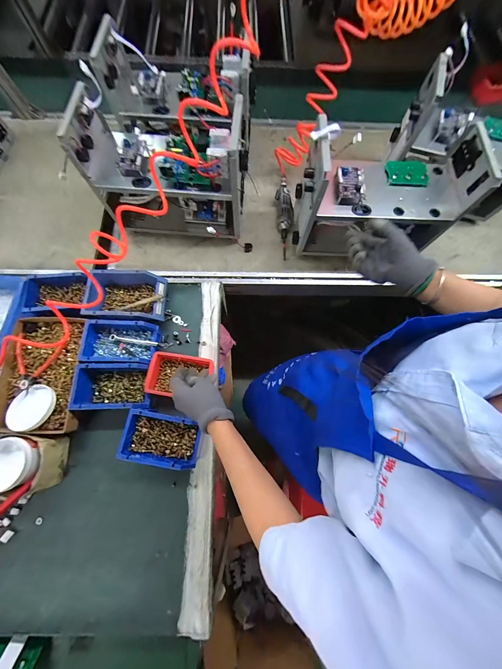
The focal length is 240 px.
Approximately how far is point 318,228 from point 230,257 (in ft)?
0.881

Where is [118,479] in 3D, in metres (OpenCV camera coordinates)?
(-0.307, 0.336, 0.552)

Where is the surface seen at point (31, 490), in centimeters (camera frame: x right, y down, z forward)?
(-42.7, 30.3, 46.4)

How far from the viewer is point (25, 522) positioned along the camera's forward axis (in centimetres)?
51.7

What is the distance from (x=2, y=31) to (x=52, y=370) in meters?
1.839

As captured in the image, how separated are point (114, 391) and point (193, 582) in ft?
1.417

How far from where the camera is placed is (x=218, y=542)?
2.640ft

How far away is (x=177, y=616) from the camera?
466mm

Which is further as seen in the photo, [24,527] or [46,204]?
[46,204]

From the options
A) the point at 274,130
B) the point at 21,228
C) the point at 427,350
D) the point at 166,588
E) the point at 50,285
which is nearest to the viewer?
the point at 427,350

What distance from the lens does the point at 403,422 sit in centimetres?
21.9

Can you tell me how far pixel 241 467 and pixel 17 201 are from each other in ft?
3.407

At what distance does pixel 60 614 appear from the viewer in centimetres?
46.6

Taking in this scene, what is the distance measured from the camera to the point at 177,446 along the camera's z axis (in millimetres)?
527

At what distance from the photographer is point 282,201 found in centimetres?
77.6

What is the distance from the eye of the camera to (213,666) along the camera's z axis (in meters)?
0.999

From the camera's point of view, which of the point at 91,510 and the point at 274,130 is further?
the point at 274,130

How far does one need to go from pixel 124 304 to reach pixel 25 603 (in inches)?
25.35

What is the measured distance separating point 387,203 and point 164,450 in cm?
78.1

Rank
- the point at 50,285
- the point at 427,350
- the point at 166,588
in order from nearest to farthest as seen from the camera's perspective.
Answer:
the point at 427,350
the point at 166,588
the point at 50,285

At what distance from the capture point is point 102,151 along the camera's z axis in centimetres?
64.1

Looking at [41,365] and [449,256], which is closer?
[41,365]

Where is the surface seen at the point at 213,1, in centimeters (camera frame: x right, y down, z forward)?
(-21.6, -191.8, 137.0)
